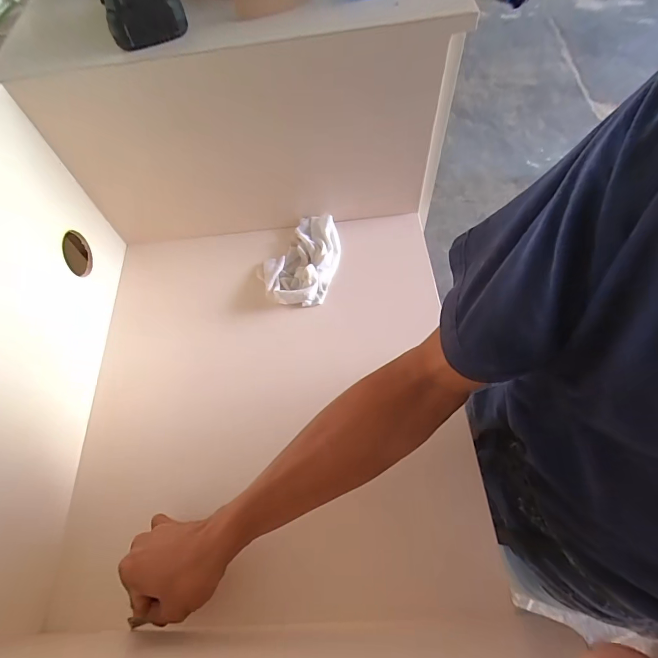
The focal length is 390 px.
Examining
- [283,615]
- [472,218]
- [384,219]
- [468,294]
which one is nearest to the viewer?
[468,294]

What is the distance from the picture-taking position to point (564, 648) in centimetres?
36.6

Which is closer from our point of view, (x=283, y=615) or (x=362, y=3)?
(x=283, y=615)

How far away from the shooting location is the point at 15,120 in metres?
0.47

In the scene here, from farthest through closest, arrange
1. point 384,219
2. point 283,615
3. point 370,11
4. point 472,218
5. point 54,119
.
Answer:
point 472,218 > point 384,219 > point 54,119 > point 370,11 > point 283,615

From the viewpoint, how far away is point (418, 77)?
515 mm

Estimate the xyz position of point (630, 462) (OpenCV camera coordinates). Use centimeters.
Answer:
(20.9, 9.4, 28.1)

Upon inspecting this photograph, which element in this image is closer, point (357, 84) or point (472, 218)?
point (357, 84)

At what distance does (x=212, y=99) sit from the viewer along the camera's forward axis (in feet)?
1.64

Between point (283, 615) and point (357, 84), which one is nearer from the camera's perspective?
point (283, 615)

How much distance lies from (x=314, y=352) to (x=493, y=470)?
12.96 inches

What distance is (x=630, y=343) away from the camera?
0.23 metres

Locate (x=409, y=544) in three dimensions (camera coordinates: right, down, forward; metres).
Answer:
(0.090, 0.247, 0.444)

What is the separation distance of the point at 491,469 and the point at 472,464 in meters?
0.07

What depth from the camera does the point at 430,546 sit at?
1.446 ft

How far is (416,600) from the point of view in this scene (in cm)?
40.6

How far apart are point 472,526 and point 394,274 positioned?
0.41 m

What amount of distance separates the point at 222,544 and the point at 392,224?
1.741 feet

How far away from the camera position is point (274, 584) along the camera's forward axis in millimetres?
419

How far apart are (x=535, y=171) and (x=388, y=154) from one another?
6.082ft

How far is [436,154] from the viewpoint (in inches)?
22.68

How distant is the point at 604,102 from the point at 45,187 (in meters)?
2.60

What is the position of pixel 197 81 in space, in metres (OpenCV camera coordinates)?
(-0.158, -0.293, 0.469)
